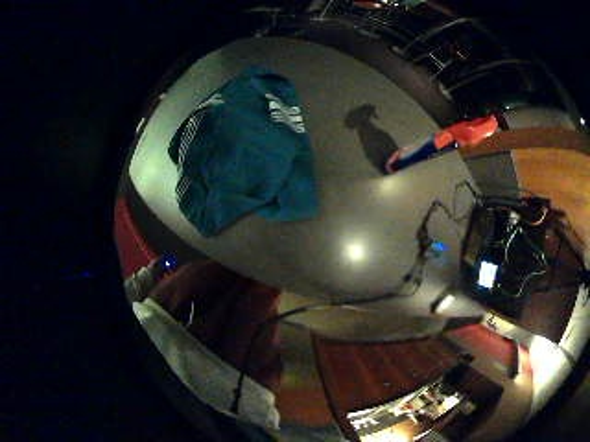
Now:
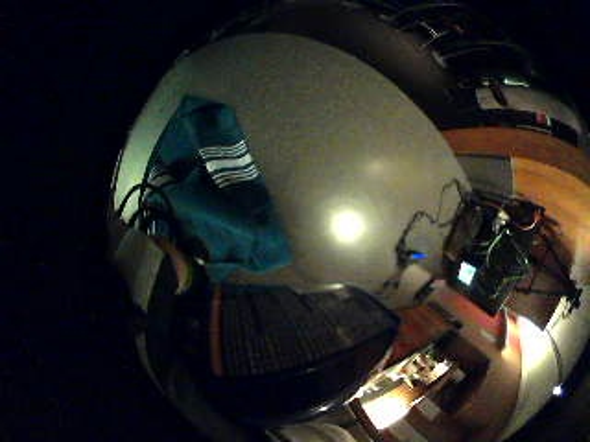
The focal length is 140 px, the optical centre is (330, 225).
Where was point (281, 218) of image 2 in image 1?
[317, 173]
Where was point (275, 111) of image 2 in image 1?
[323, 94]
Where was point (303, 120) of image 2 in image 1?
[343, 105]
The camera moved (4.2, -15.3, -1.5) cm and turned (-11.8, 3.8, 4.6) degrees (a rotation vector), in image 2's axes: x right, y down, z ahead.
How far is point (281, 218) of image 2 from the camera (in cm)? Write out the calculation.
In image 1: (317, 173)
Lens distortion: small
With the camera's turn undone = (317, 173) rotated by (11.8, -3.8, -4.6) degrees = (300, 138)
Parallax in y = 138 - 218 = -80 px
Pixels from centre = 138 - 225 = -87 px
Depth = (focal length * move down - pixels from centre * move ahead) / parallax = (140 * (-15.3) - (-87) * (-1.5)) / (-80) = (-2142 - 130.5) / (-80) = -2272.5 / (-80) = 28.4 cm
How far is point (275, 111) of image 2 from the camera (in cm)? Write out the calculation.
In image 1: (323, 94)
Lens distortion: too large to triangulate
Estimated depth ≈ 19.7 cm
